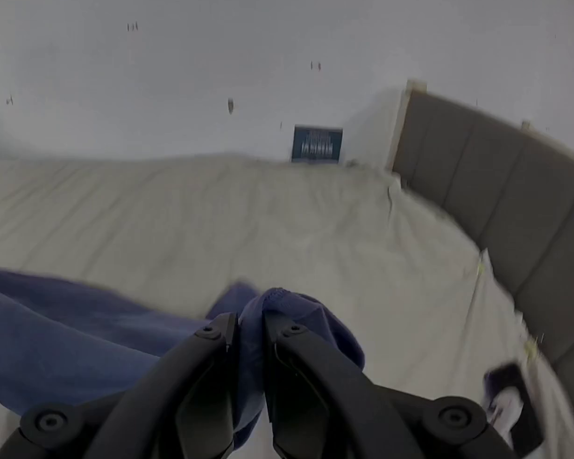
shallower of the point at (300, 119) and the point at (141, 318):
The point at (141, 318).
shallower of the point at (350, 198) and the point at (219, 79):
The point at (350, 198).
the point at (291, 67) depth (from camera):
74.3 cm.
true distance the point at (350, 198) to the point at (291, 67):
47.8 cm.
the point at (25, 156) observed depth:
73.7 cm.
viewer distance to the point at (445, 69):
77.4 cm.
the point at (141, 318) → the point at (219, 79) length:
74.1 cm.
